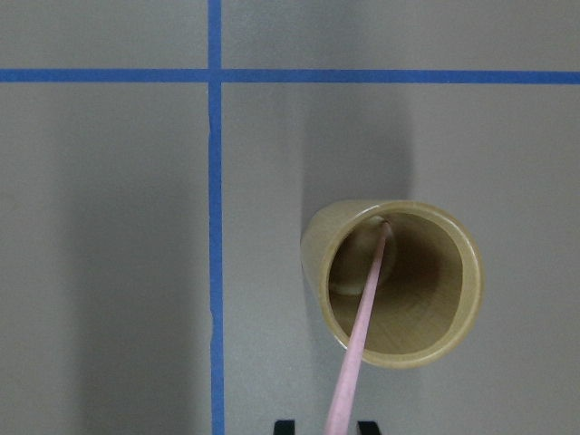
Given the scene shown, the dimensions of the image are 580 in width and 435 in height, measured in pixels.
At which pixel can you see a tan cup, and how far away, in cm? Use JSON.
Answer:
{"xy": [317, 263], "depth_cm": 21.1}

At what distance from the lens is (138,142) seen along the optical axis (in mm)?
319

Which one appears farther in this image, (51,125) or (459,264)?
(51,125)

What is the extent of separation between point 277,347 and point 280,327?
0.016 metres

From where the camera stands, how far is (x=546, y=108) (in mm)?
326

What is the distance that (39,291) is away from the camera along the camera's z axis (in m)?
0.322

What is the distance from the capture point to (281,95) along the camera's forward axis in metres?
0.320

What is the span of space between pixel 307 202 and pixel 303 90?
0.086 meters

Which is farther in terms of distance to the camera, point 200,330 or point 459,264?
point 200,330

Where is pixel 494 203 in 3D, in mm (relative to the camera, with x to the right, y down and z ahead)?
(159, -10, 328)

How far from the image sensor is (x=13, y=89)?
1.035ft

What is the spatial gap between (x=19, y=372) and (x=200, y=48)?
287 mm

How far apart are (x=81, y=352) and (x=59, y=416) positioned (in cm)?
5.4

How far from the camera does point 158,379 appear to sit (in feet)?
1.075

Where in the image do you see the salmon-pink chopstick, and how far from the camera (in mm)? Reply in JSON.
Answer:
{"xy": [360, 343], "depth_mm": 197}

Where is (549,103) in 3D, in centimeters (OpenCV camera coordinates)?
(20.1, -8.8, 32.5)

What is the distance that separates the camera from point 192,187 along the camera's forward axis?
32.2 cm

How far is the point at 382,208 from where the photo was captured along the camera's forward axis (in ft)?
0.654

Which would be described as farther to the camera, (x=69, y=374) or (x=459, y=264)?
(x=69, y=374)
